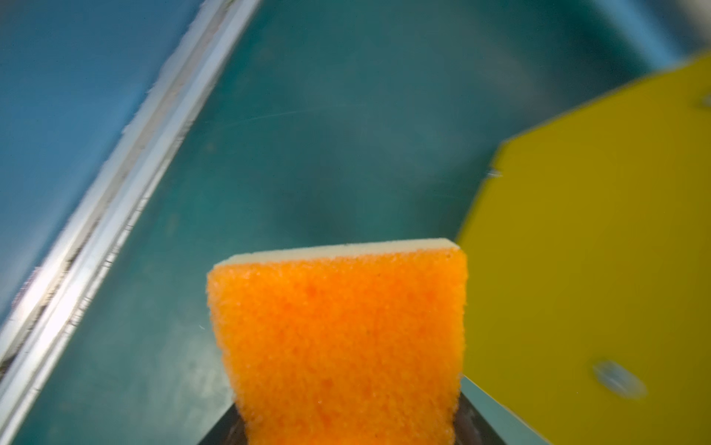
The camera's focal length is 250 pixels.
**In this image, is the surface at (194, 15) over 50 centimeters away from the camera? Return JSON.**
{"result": false}

